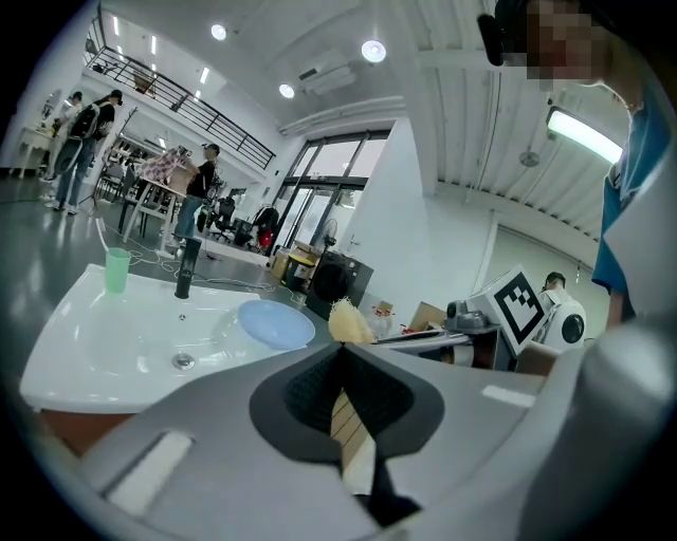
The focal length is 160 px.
Input: For this image, determine the depth of point (365, 335). [m] Answer in JSON.
Output: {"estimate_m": 0.16}
Input: For this image, determine the depth of point (464, 183). [m] Answer in JSON.
Output: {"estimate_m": 1.84}
Input: For this image, determine the depth of point (240, 252). [m] Answer in JSON.
Output: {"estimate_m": 3.39}
Input: For this image, determine the depth of point (421, 304). [m] Answer in JSON.
Output: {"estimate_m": 2.06}
Input: For this image, determine the depth of point (445, 285). [m] Answer in JSON.
Output: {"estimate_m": 1.96}
Input: For this image, determine the depth of point (394, 298). [m] Answer in JSON.
Output: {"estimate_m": 2.30}
Input: What's the camera depth reading for point (480, 224) in m? Answer in JSON.
Output: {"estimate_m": 1.81}
